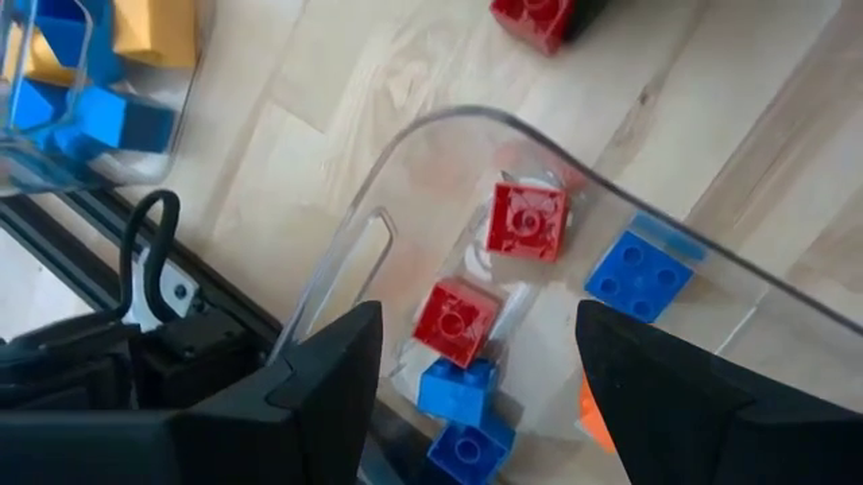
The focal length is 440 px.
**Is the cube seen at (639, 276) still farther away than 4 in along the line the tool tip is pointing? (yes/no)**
no

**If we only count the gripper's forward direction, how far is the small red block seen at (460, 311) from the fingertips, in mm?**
about 94 mm

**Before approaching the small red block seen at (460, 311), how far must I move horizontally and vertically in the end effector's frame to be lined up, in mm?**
2 mm to the right, then 47 mm down

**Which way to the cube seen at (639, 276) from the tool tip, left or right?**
right

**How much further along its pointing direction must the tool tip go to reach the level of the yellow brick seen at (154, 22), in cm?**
about 17.7 cm

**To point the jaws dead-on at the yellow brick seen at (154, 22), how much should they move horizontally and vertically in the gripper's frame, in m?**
0.170 m to the left, then 0.092 m up

